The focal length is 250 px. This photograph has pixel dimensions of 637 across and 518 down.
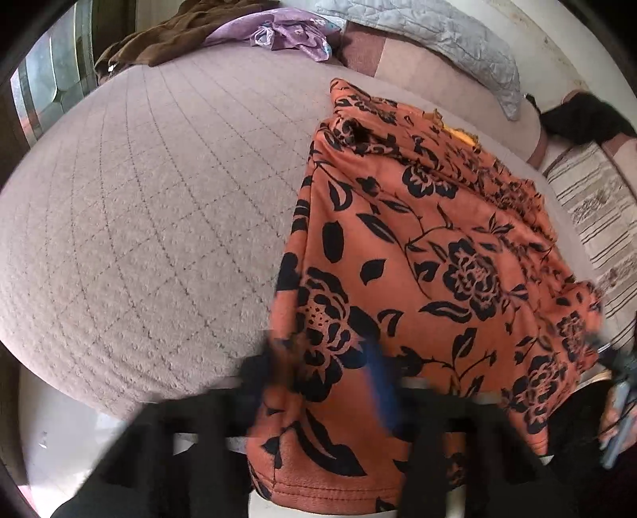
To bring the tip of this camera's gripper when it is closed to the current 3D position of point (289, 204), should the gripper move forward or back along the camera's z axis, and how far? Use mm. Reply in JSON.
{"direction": "forward", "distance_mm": 34}

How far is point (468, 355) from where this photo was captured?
0.142m

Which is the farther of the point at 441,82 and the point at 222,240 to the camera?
the point at 441,82

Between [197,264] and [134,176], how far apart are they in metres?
0.110

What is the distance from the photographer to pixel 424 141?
23.9 centimetres

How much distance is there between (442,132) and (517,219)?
7.03 inches

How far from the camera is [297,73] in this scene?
0.323 m

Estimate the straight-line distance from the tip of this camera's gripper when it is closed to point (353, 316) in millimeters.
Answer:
23

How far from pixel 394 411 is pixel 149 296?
13.1 cm

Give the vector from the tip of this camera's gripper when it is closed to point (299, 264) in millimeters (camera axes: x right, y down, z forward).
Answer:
(-10, -40, 5)

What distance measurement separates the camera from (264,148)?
190 mm

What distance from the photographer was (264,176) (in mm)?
172

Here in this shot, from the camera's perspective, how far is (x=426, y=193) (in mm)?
206

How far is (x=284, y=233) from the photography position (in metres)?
0.151

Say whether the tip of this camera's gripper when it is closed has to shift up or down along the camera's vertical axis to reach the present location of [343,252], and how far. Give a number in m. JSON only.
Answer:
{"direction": "up", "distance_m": 0.047}

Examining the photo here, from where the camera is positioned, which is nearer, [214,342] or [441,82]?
[214,342]

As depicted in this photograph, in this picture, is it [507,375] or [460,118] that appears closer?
[507,375]

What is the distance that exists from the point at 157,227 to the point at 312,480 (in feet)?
0.548

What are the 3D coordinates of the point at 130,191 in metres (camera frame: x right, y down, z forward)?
(-0.142, -0.063, 0.137)

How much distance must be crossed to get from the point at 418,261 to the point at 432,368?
0.076 m

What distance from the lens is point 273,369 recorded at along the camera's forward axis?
0.101 metres

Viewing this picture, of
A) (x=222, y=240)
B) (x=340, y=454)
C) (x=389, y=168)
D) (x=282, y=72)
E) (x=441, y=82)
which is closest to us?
(x=340, y=454)

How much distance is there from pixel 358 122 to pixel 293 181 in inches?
3.68

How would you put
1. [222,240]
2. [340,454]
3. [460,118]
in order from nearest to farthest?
[340,454], [222,240], [460,118]

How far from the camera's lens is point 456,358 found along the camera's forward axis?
13.9cm

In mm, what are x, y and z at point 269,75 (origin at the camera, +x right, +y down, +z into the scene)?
(-79, -324, 295)

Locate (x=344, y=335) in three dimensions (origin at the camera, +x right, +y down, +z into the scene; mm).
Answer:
(14, 32, 124)
